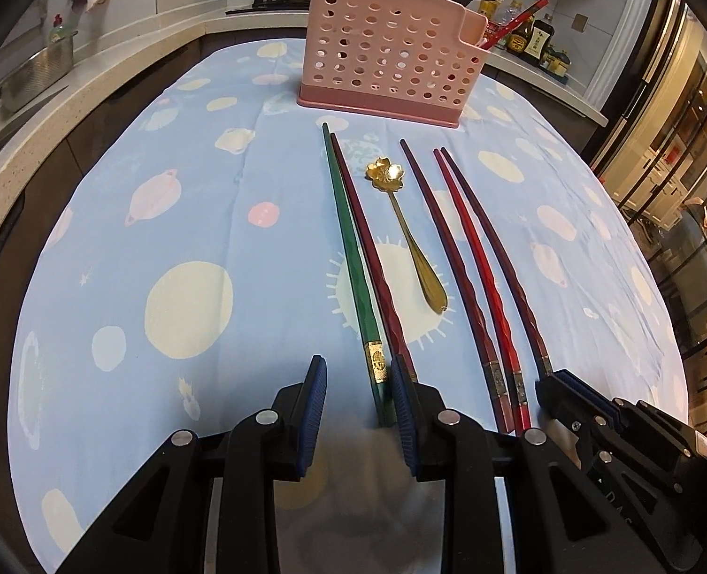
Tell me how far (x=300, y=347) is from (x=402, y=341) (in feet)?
0.16

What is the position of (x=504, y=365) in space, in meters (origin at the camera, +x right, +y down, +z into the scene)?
(0.083, 0.044, 0.140)

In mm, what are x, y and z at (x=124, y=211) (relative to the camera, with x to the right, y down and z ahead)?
(-162, -53, 151)

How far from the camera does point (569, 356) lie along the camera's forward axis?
150 millimetres

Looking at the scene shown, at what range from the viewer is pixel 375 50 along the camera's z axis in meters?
0.20

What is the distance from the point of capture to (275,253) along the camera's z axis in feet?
0.50

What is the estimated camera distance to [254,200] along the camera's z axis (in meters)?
0.17

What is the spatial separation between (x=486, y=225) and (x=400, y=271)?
8.6 centimetres

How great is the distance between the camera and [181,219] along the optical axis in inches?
6.09

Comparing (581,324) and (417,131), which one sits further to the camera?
(417,131)

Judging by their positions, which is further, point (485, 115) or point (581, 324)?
point (485, 115)

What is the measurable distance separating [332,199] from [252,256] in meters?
0.07

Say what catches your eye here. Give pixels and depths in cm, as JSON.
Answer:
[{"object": "gold flower spoon", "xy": [406, 227], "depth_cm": 17.9}, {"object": "green chopstick", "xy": [351, 264], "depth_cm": 15.6}, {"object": "pink perforated utensil holder", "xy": [389, 62], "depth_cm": 21.1}]

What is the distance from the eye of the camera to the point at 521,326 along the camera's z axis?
0.509 ft

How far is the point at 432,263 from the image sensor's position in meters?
0.17

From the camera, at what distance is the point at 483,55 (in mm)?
200

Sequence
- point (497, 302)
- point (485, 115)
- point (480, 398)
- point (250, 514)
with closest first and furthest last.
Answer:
point (250, 514)
point (480, 398)
point (497, 302)
point (485, 115)

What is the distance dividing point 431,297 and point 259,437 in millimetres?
114
